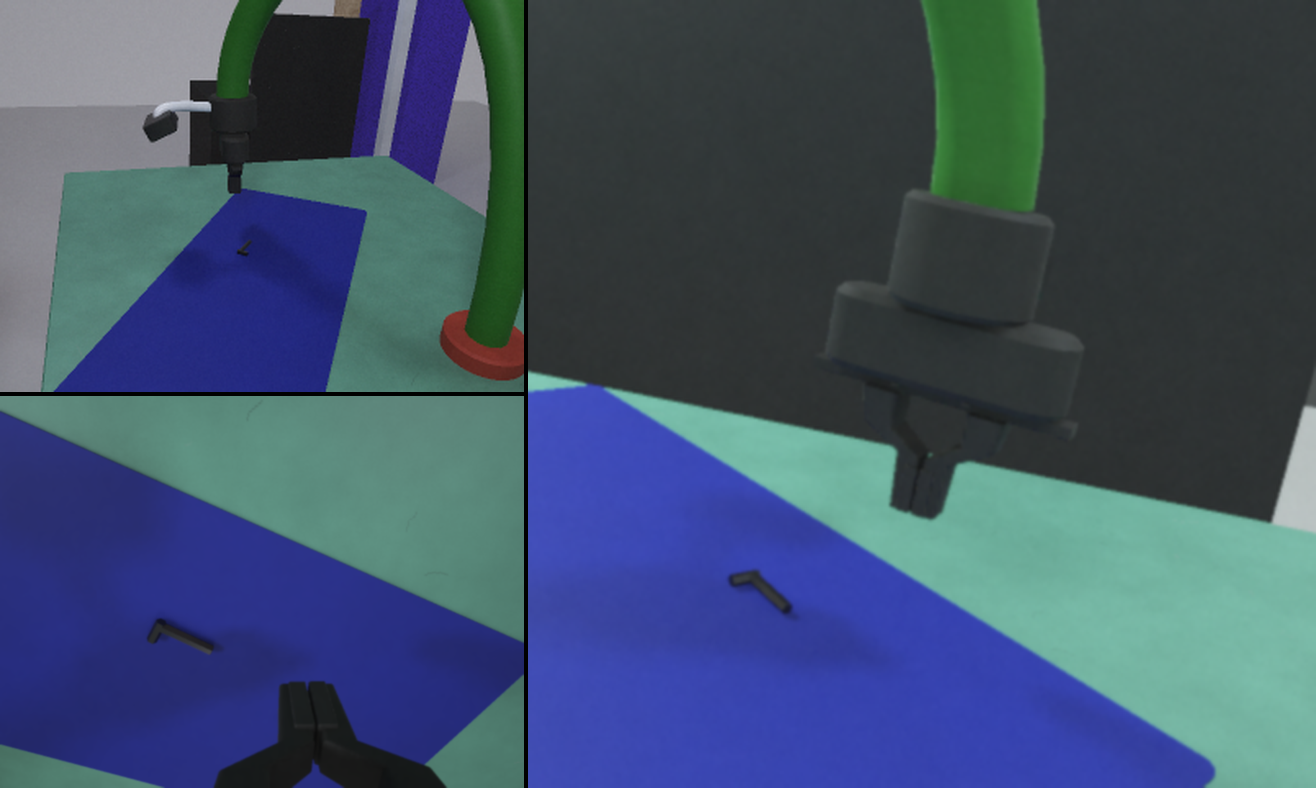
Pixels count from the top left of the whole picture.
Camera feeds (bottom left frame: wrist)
Work out how far the spot at 441,739 is from the camera's viewpoint. I need it in millimeters. Digits only.
231

I'd like the distance from the camera to the spot at 255,567. I need it in millimeters. Digits only.
169

Which has the larger depth value, the hex key near 177,635 or the spot at 496,463?
hex key near 177,635

is the spot at 62,523 further away than 290 millimeters from cam
No

In three-dimensional space, how far apart are the spot at 62,523 and the hex key near 177,635 in millimeters? Digits only.
84

How far away from the viewer does the spot at 371,656 sit in millimeters? Digits only.
196

How far is the spot at 488,569 from me, looking through this camera in millimeters? Digits only.
170

